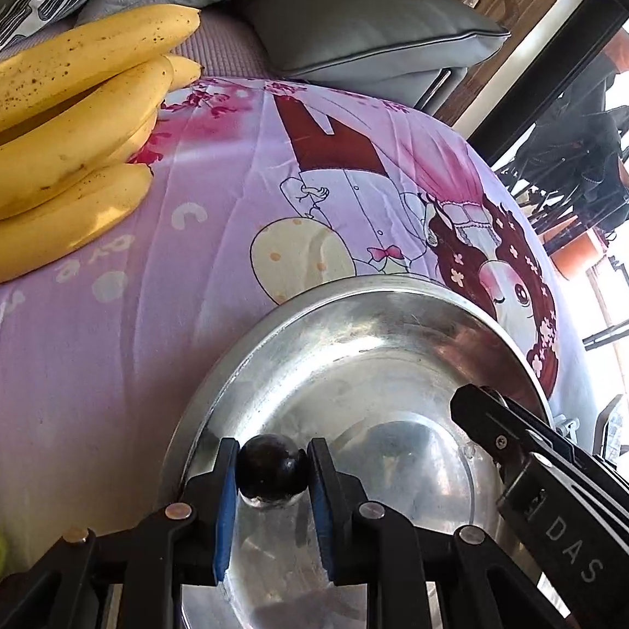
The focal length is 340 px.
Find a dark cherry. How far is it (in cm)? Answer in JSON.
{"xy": [269, 466], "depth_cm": 10.9}
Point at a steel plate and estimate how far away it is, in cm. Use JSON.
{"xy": [360, 362], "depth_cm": 16.8}
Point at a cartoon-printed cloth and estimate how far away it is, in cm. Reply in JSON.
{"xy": [281, 190], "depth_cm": 19.3}
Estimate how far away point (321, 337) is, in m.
0.150
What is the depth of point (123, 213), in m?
0.159
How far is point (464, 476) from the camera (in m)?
0.168
